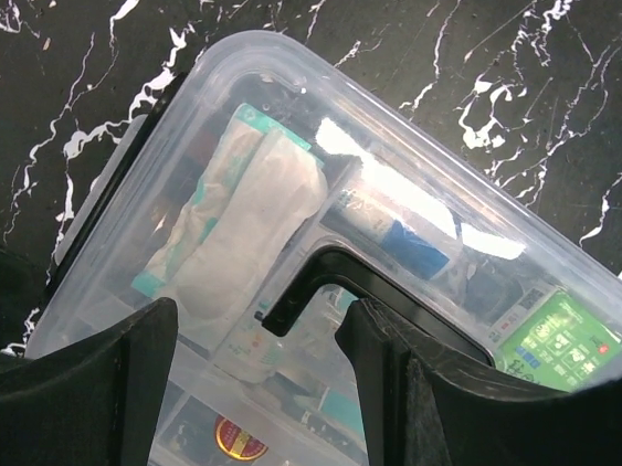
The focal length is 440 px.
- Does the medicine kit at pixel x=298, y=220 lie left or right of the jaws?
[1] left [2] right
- 2
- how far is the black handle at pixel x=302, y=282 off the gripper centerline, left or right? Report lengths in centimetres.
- Right 1.3 cm
